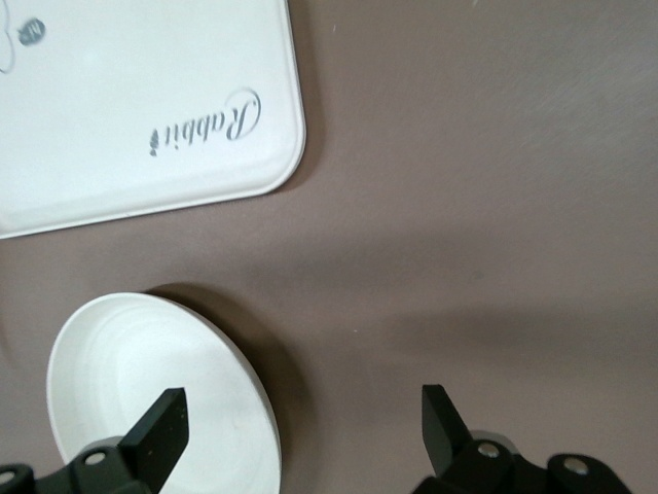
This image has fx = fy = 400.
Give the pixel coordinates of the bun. This image doesn't seem to have a bun in it.
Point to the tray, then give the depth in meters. x=135, y=103, 0.252m
